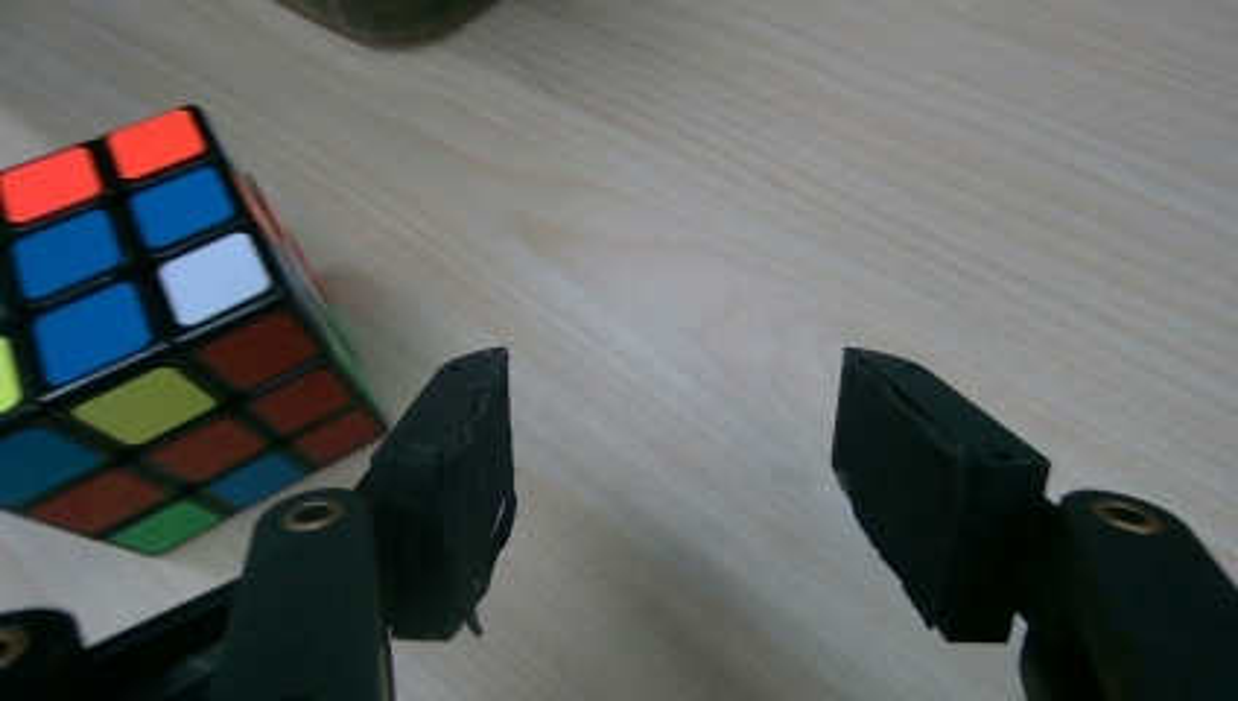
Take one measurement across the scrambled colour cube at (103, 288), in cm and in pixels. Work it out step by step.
Actual span ≈ 7.6 cm
Edge pixels: (37, 160), (223, 517)
Apparent span = sqrt((223 - 37)^2 + (517 - 160)^2) = 403 px
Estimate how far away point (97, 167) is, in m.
0.114
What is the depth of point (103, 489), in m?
0.110
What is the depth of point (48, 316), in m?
0.098
